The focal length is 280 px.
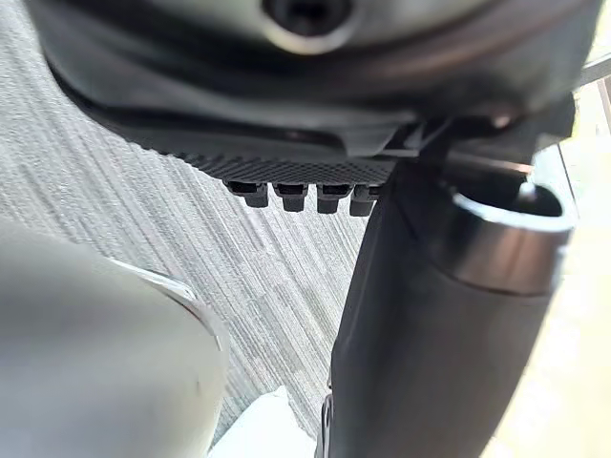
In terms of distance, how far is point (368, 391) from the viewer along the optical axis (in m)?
0.06

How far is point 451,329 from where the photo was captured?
1.98 inches

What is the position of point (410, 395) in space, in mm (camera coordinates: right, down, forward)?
(18, 30, 56)

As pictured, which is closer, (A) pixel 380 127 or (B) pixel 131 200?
(A) pixel 380 127

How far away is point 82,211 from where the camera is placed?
1.689 ft

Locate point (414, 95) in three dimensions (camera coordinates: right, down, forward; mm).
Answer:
(16, -24, 46)

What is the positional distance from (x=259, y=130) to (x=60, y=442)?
10.1 centimetres

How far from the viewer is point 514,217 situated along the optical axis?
45mm

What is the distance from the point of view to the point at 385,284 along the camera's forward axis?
0.06 meters

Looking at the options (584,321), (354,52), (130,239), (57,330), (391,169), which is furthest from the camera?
(584,321)

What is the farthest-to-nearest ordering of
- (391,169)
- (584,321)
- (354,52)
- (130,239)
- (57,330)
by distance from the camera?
(584,321) > (130,239) > (57,330) > (391,169) > (354,52)

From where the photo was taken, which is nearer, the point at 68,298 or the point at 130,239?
the point at 68,298

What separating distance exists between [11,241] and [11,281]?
0.095 feet

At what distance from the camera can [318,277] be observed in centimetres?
76.6

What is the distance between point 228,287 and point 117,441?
1.862ft

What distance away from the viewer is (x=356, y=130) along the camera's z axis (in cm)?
5.2

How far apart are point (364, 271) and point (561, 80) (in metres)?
0.05

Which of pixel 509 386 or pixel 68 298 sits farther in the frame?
pixel 68 298

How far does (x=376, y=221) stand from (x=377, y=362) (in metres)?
0.03

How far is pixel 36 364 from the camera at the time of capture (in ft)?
0.26

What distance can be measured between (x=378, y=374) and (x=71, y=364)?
0.10 m

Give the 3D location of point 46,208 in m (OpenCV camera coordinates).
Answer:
(-0.469, -0.062, 0.488)

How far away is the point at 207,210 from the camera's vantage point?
0.63m
